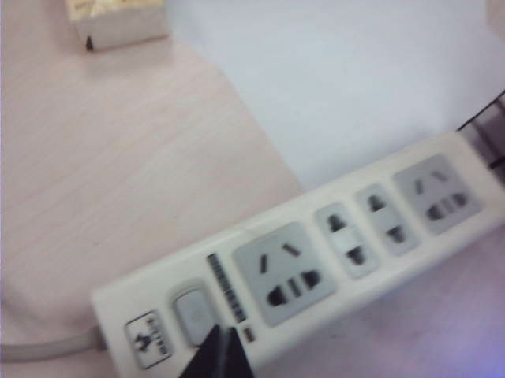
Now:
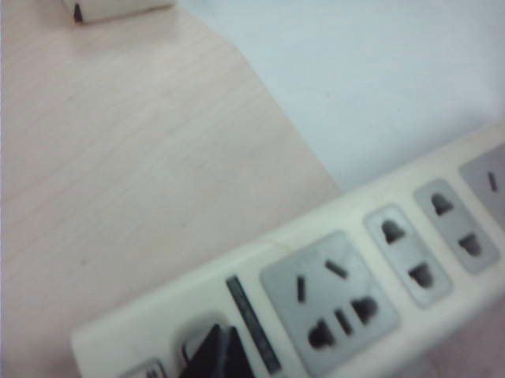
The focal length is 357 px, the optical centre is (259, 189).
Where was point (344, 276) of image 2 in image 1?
[297, 254]
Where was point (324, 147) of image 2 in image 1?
[292, 156]
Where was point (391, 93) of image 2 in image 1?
[350, 111]
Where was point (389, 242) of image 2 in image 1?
[334, 230]
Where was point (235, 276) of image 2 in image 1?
[214, 254]
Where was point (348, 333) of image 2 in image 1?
[297, 295]
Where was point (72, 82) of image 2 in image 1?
[85, 100]
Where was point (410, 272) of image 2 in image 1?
[348, 253]
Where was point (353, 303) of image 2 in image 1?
[303, 274]
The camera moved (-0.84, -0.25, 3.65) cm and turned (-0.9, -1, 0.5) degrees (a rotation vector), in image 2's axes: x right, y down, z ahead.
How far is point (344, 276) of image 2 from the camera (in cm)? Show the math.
Match in image 1: (297, 254)
Lens distortion: small
With the camera's turn undone = (297, 254) rotated by (0.9, 1, -0.5) degrees = (304, 248)
Disparity in x = 304 − 344 = -40 px
Pixels from centre = 304 − 259 = 45 px
Depth = (focal length × move right − pixels from centre × move ahead) / disparity = (357 × (-0.84) − 45 × 3.65) / (-40) = (-299.88 − 164.25) / (-40) = -464.13 / (-40) = 11.6 cm
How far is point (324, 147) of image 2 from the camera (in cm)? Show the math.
Match in image 1: (292, 156)
Lens distortion: small
With the camera's turn undone = (292, 156) rotated by (0.9, 1, -0.5) degrees = (298, 150)
Disparity in x = 298 − 324 = -26 px
Pixels from centre = 298 − 259 = 39 px
Depth = (focal length × move right − pixels from centre × move ahead) / disparity = (357 × (-0.84) − 39 × 3.65) / (-26) = (-299.88 − 142.35) / (-26) = -442.23 / (-26) = 17.0 cm
